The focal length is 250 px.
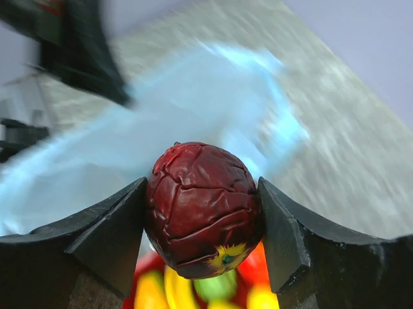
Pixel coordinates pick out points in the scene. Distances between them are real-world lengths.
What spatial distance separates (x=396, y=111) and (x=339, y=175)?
0.20 m

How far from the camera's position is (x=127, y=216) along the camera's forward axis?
108 millimetres

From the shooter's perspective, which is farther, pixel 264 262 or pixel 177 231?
pixel 264 262

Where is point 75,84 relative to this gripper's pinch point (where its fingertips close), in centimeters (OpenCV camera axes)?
(-15.0, -9.7, 13.8)

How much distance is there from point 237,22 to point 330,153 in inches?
17.16

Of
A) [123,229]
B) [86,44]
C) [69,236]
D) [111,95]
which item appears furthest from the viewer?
[111,95]

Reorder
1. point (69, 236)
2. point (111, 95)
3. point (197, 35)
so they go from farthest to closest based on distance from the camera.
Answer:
1. point (197, 35)
2. point (111, 95)
3. point (69, 236)

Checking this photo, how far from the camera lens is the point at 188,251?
0.11 m

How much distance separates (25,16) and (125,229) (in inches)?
9.83

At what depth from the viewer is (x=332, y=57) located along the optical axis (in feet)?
2.05

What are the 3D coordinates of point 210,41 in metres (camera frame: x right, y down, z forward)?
(-0.002, -0.303, 0.685)

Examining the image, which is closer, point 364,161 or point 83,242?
point 83,242

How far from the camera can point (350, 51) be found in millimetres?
589

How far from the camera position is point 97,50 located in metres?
0.27

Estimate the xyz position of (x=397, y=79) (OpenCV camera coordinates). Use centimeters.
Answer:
(38.5, -15.3, 51.8)

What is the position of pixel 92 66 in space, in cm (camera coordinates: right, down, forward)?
(-13.0, -9.5, 27.4)

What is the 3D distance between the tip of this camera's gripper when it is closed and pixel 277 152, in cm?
43.1

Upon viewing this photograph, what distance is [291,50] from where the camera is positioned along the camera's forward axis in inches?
25.42

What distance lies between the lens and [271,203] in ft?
0.36

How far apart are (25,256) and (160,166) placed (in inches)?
3.22

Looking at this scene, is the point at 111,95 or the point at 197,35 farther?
the point at 197,35

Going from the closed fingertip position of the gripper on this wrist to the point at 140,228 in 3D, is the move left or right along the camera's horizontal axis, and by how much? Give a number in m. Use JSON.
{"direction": "left", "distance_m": 0.030}

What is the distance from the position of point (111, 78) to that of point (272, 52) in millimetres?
489

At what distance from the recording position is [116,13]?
2.238ft

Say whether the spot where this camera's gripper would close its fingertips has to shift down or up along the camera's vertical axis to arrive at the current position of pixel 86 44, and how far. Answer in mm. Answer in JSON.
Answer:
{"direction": "up", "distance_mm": 130}

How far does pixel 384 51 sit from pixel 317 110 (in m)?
0.17

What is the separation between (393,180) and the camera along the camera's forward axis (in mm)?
507
